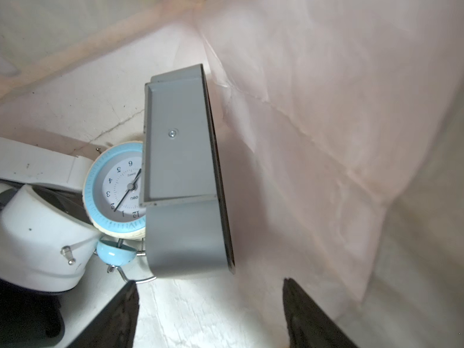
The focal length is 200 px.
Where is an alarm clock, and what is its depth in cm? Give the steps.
Position in the image: (117, 190)
Opposite edges: (111, 148), (115, 237)
Apparent size = √((115 − 111)² + (237 − 148)²) = 89 px
Actual size ≈ 7.3 cm
Distance = focal length × actual size / apparent size = 200 × 7.3 / 89 = 16.4 cm
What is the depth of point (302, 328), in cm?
7.5
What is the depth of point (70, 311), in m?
0.176
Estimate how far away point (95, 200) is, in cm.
16.8
